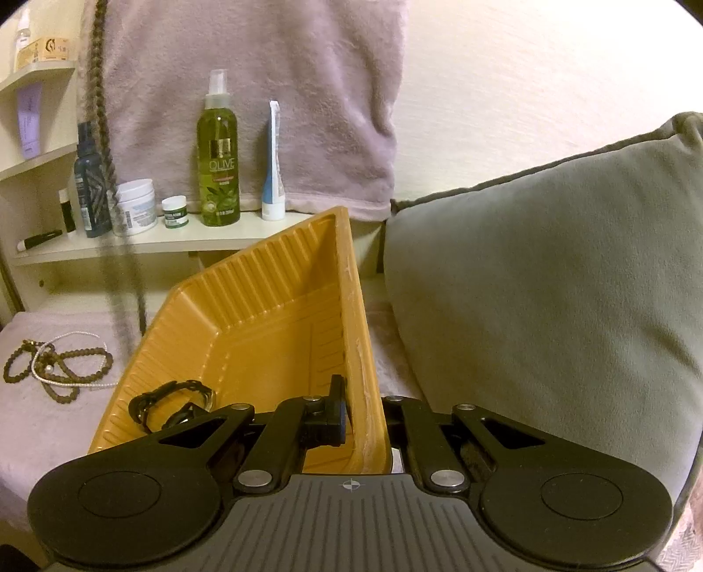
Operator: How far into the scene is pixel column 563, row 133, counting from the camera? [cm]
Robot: approx. 40.8 cm
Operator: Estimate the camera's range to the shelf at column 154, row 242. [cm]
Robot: approx. 31.8 cm
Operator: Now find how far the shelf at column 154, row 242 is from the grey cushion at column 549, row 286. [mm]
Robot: approx. 372 mm
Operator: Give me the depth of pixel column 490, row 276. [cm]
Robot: approx. 22.4 cm
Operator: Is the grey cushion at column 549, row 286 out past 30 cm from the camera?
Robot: nope
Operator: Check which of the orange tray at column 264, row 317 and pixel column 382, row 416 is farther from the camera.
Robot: the orange tray at column 264, row 317
